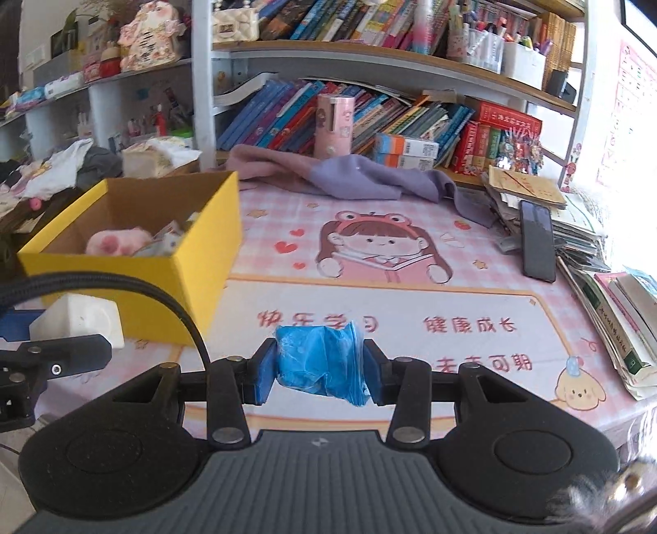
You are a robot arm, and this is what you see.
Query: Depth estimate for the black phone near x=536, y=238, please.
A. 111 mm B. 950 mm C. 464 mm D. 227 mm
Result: C
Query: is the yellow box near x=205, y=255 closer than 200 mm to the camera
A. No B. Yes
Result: A
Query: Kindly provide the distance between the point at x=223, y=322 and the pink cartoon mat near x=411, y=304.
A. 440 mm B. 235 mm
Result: B
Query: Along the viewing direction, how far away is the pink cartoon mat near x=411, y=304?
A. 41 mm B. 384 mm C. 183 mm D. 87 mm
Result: B
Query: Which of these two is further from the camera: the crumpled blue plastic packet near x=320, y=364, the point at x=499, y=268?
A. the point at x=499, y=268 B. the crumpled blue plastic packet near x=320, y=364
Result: A
